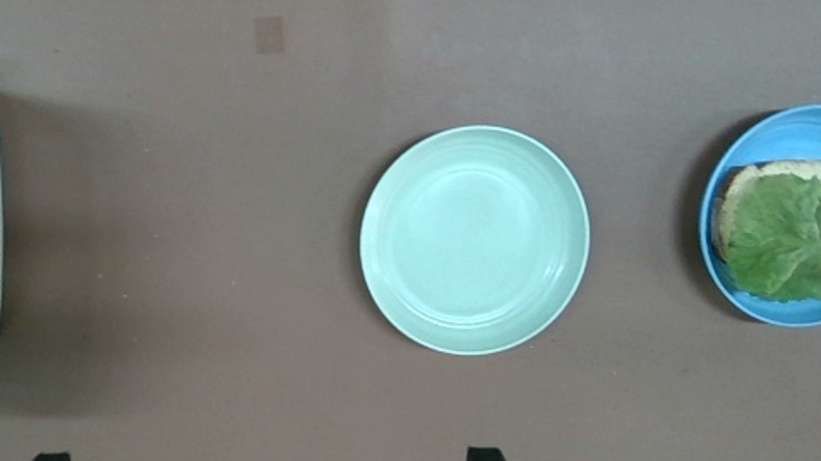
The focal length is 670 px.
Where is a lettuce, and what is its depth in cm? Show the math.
Pixel: (792, 240)
Endpoints: (791, 175), (791, 300)
Size in pixels = 300 - 175 = 125 px
True size: about 11.2 cm
Depth = focal length * true size / size in pixels = 670 * 11.2 / 125 = 60.0 cm
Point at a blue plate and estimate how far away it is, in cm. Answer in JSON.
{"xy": [815, 131], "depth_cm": 58.5}
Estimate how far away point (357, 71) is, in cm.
56.4
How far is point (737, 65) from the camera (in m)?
0.583
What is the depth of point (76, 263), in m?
0.572
